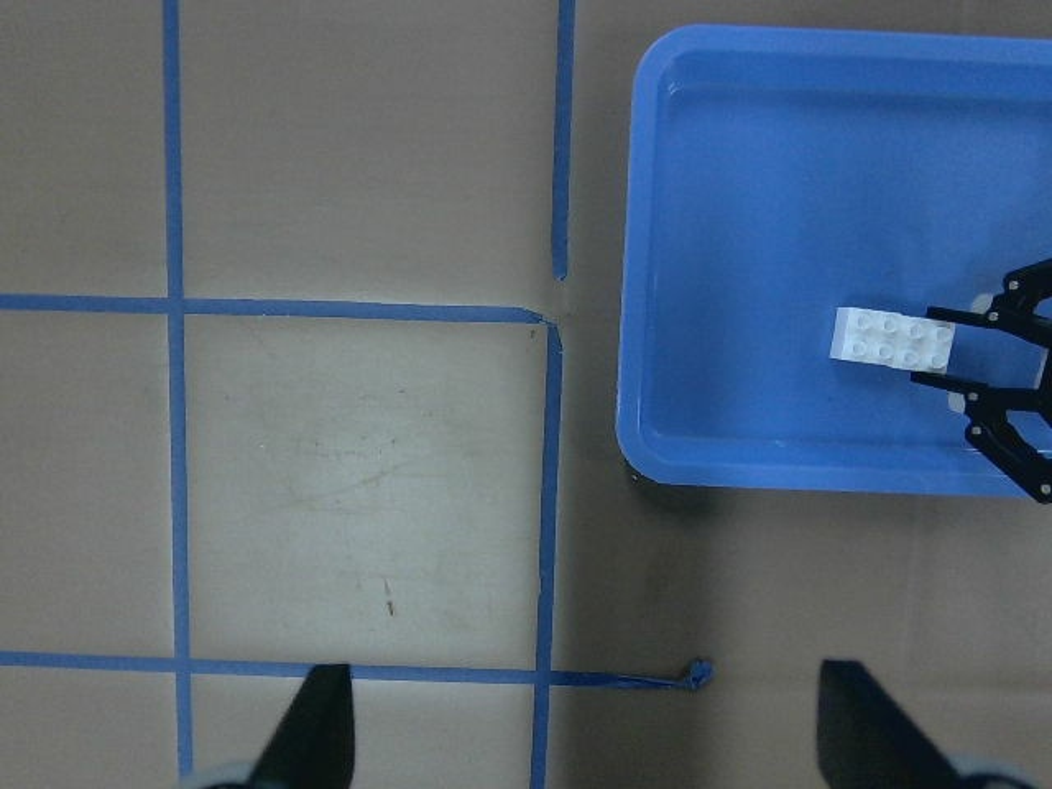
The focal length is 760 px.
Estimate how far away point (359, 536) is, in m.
0.497
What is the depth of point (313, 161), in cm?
47.0
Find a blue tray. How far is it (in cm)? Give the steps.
Position in the image: (819, 171)
Opposite edges: (827, 489), (847, 34)
Size in pixels = sqrt((847 - 827)^2 + (489 - 34)^2) = 455 px
Actual size ≈ 26.3 cm
Distance from the camera = focal length * actual size / size in pixels = 760 * 26.3 / 455 = 43.9 cm
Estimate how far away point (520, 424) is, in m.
0.488
